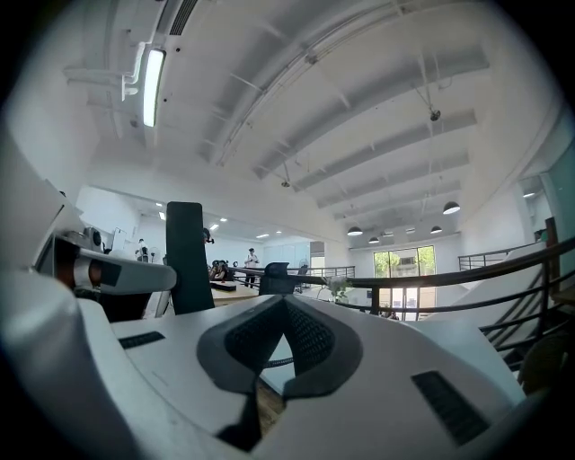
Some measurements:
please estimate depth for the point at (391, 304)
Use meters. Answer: Depth: 5.291 meters.
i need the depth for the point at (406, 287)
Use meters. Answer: 0.715 meters, roughly.
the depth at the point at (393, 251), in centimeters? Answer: It's 561.8 centimeters away.
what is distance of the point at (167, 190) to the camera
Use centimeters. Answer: It's about 254.3 centimeters away.
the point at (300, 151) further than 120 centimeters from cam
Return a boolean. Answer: True
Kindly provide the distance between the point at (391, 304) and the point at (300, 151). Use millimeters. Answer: Around 7865 millimeters.
